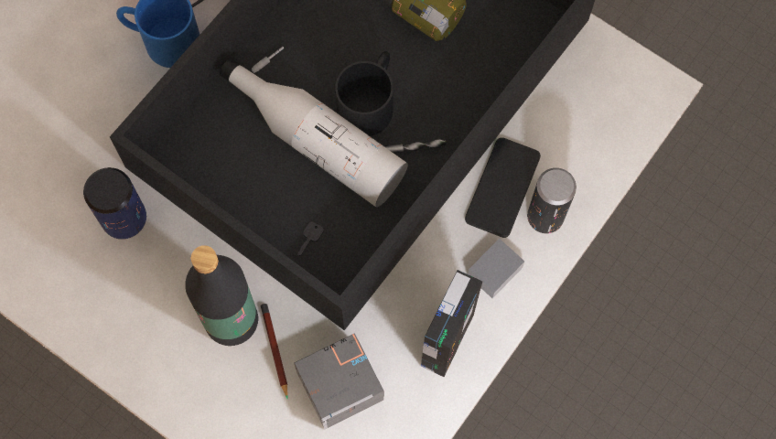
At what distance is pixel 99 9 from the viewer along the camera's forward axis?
201.8 cm

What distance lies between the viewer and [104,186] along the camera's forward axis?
180.0 cm

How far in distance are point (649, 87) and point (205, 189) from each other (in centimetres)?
66.8

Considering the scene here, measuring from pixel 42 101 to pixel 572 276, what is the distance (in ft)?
3.546

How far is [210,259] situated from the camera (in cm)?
158.2

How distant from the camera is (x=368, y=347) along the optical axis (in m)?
1.857

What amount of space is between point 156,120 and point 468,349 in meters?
0.544

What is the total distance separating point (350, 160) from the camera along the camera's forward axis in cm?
186.3

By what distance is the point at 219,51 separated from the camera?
1935mm

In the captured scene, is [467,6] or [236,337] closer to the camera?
[236,337]

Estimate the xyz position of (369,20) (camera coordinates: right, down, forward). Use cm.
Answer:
(-2.8, -29.8, 201.1)

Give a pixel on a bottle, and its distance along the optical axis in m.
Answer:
(322, 135), 1.872 m

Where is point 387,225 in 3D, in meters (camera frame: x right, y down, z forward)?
(-0.001, 0.008, 1.910)

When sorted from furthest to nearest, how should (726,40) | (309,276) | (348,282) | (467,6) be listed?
(726,40) > (467,6) > (348,282) > (309,276)

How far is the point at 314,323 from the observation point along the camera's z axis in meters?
1.868

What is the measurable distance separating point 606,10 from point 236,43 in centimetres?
103.1

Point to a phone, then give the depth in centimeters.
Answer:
(502, 187), 192.2 centimeters

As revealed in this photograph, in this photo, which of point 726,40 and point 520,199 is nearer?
point 520,199

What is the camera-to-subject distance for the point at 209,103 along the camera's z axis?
1967 millimetres
